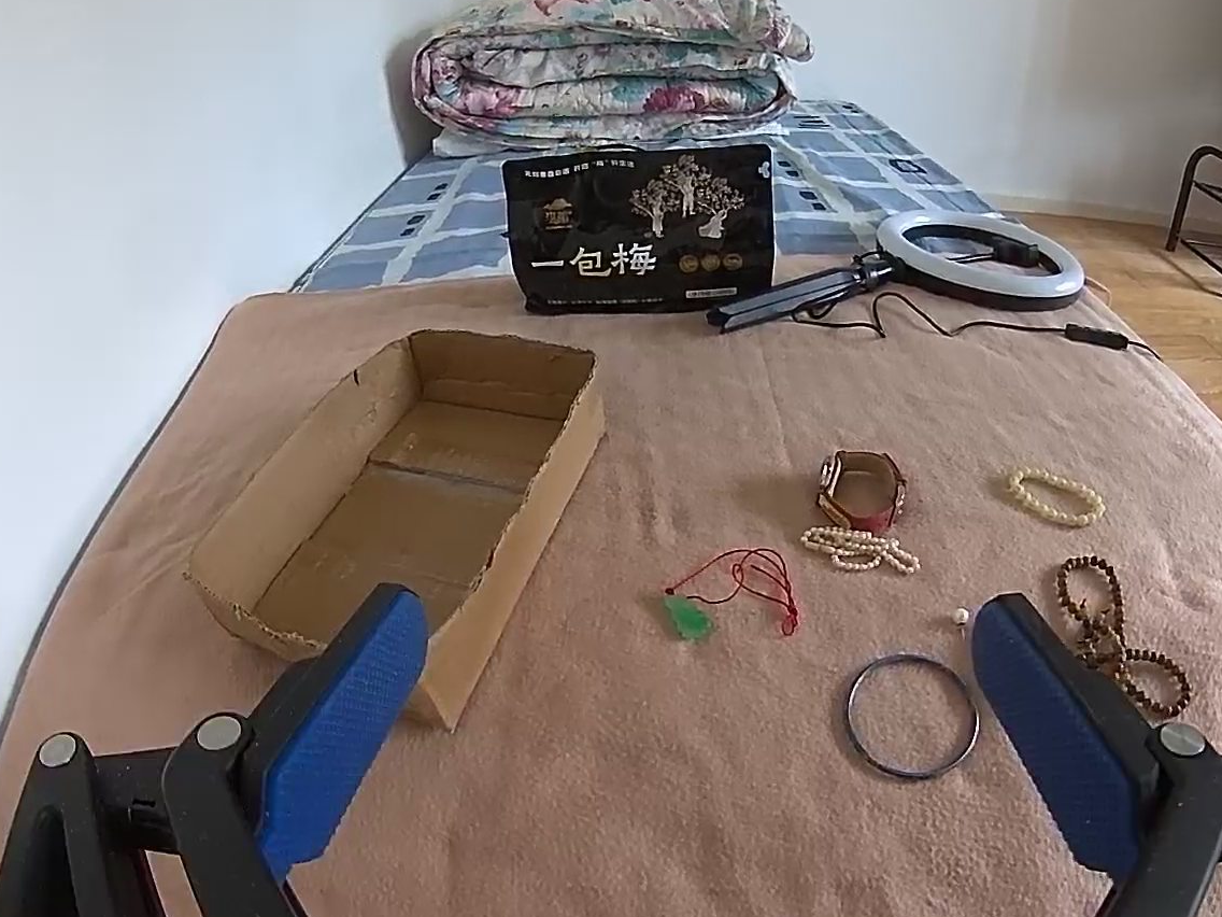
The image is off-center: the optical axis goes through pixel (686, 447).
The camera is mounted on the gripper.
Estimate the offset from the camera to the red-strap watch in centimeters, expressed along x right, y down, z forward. (10.8, 5.6, 41.8)
